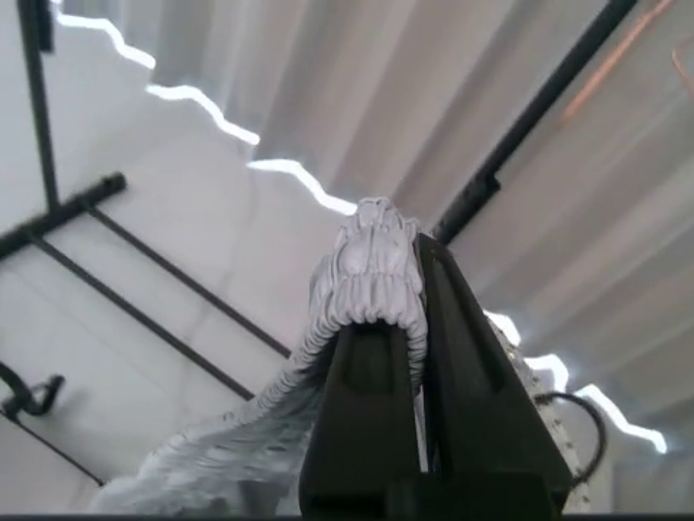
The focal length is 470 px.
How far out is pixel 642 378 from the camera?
4.388 feet

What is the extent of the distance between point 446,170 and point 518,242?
0.29 meters

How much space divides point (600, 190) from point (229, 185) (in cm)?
100.4

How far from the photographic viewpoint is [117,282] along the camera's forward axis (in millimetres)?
1091

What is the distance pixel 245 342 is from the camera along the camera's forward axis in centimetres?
111.9

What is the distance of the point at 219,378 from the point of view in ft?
3.43

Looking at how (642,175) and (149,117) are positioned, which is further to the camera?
(149,117)

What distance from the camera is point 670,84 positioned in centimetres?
90.7

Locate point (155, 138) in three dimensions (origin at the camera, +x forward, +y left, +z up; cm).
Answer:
(139.3, 56.2, 36.0)

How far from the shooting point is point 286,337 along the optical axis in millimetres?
1169

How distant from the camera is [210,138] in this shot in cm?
146.7

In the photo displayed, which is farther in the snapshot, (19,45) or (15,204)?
(19,45)

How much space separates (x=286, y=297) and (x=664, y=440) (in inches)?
49.19

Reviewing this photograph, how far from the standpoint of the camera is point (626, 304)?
1223mm

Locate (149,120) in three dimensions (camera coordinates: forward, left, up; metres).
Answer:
(1.419, 0.590, 0.419)

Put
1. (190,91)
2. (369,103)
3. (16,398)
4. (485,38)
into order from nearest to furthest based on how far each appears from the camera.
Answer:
1. (16,398)
2. (485,38)
3. (369,103)
4. (190,91)

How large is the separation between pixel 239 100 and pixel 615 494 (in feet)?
5.30

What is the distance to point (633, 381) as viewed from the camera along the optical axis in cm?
136.0

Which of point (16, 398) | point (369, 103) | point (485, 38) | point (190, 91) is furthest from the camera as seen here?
point (190, 91)

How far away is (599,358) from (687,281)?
35.5cm

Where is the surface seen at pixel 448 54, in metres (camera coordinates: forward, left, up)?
(1.075, -0.240, 0.481)

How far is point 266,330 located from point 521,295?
0.76 metres

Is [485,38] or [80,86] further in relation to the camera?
[80,86]
